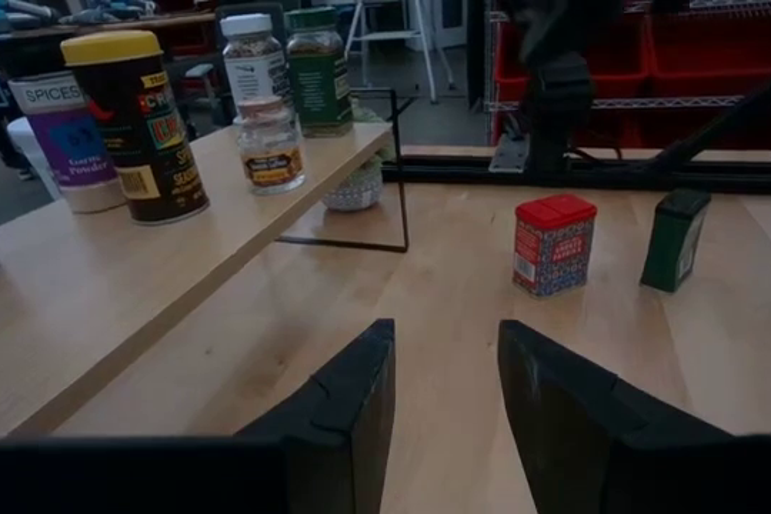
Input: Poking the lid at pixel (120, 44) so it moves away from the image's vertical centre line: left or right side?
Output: right
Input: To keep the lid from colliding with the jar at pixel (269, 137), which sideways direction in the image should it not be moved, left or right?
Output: right
